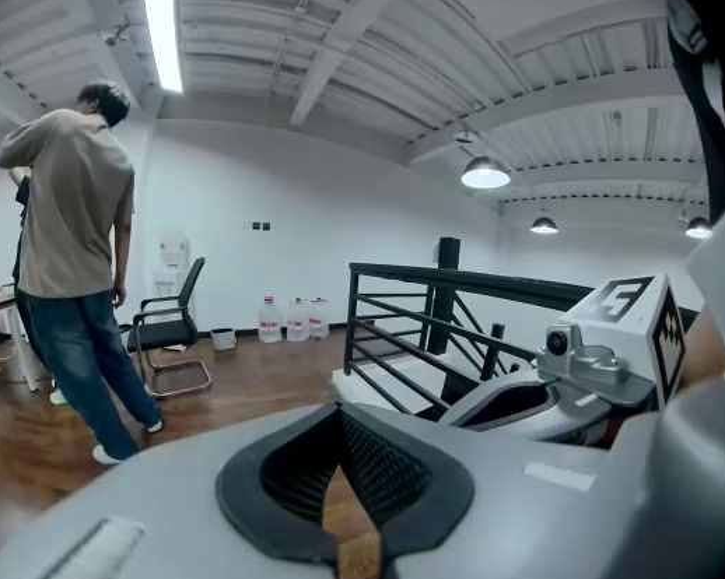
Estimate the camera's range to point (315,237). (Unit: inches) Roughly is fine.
Looks like 97 in.
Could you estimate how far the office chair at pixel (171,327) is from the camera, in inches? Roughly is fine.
Roughly 43 in.
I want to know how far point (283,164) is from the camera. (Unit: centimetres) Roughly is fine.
Roughly 213 cm from the viewpoint.
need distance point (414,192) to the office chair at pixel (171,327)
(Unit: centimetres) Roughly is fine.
About 345 cm apart.
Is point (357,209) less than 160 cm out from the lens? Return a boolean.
False
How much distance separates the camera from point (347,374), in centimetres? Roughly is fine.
Looks like 148 cm.
